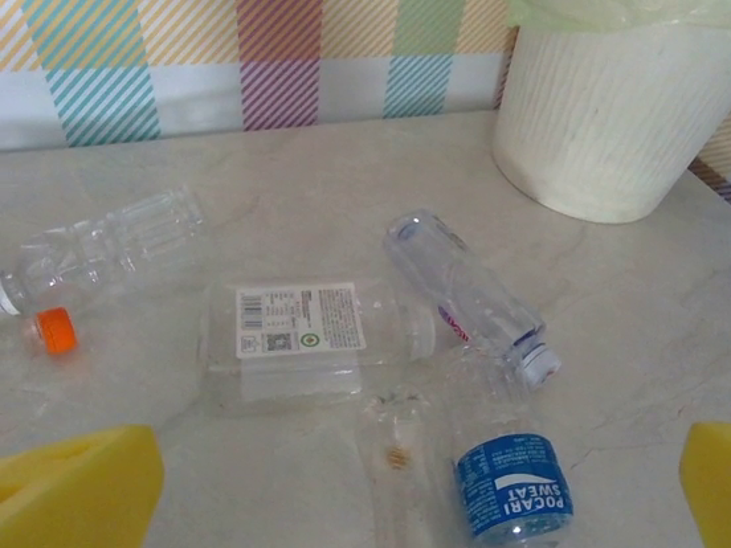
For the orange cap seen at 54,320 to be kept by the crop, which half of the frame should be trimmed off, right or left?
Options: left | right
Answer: right
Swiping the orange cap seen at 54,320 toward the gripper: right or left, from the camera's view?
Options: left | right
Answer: right
